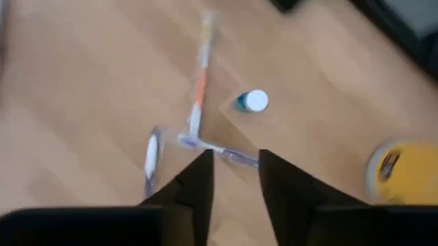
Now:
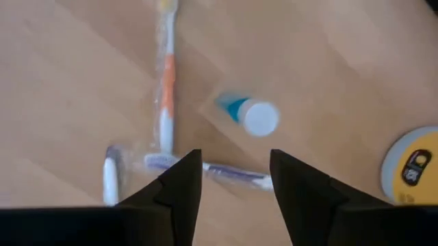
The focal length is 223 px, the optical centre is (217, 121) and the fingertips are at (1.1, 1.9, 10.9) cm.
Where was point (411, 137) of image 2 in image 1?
[385, 147]
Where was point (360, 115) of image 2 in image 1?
[344, 124]
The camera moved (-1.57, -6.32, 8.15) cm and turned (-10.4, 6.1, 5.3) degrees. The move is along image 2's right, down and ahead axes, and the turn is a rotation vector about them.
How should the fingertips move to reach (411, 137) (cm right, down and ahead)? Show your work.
In image 1: (385, 147)
Lens distortion: small
Without the rotation = (385, 147) rotated by (10.4, -6.1, -5.3) degrees = (350, 92)
Parallax in x = 350 - 411 = -61 px
Pixels from centre = 350 - 217 = 133 px
Depth = (focal length * move right - pixels from centre * move ahead) / parallax = (223 * (-1.57) - 133 * 8.15) / (-61) = (-350.11 - 1083.95) / (-61) = -1434.06 / (-61) = 23.5 cm
Right of the camera: about 20.7 cm
Down from the camera: about 1.7 cm
Offset = (right, down, depth) - fingertips = (20.7, 1.7, 23.5) - (1.1, 1.9, 10.9) = (19.6, -0.2, 12.6) cm
Between the fingers? no
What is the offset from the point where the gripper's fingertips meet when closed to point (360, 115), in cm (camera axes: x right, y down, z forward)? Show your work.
In image 1: (344, 124)
Lens distortion: small
Without the rotation = (344, 124) rotated by (10.4, -6.1, -5.3) degrees = (314, 74)
Parallax in x = 314 - 360 = -46 px
Pixels from centre = 314 - 217 = 97 px
Depth = (focal length * move right - pixels from centre * move ahead) / parallax = (223 * (-1.57) - 97 * 8.15) / (-46) = (-350.11 - 790.55) / (-46) = -1140.66 / (-46) = 24.8 cm
Right of the camera = (x - centre x) * depth / focal length = (360 - 217) * 24.8 / 223 = 15.9 cm
Down from the camera = (y - centre y) * depth / focal length = (115 - 121) * 24.8 / 223 = -0.7 cm
Offset = (right, down, depth) - fingertips = (15.9, -0.7, 24.8) - (1.1, 1.9, 10.9) = (14.8, -2.6, 13.9) cm
Between the fingers? no
